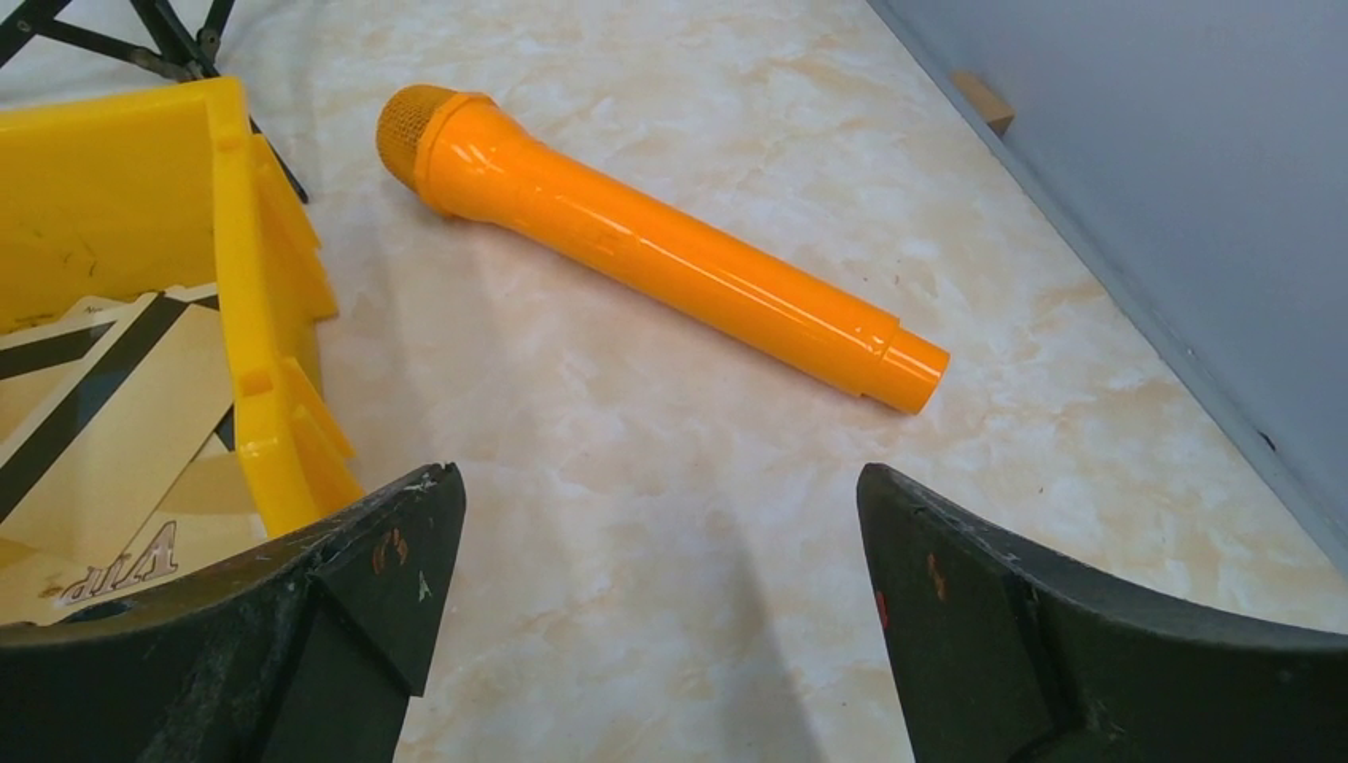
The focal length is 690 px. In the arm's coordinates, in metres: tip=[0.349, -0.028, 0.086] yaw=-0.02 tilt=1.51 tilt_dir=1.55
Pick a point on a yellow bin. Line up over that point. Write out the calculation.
Yellow bin: pixel (147, 197)
Where the gripper would land: (655, 599)
Offset right in the image ~ -0.166 m
Offset up in the image ~ 0.109 m
Image right, in the arm's axes = (cos(yaw), sin(yaw)) = (cos(-0.02), sin(-0.02)) = (1.000, -0.020)
Image up, in the arm's axes = (-sin(yaw), cos(yaw)) = (0.020, 1.000)
Move = offset right * image right + offset up * image up = -0.166 * (1.000, -0.020) + 0.109 * (0.020, 1.000) = (-0.164, 0.112) m
Goal = tip + move = (0.349, -0.028) + (-0.164, 0.112) = (0.185, 0.084) m
Length of the move = sqrt((-0.164)**2 + 0.112**2) = 0.199 m
Lined up before moving (within 0.02 m)? 0.199 >= 0.02, so no
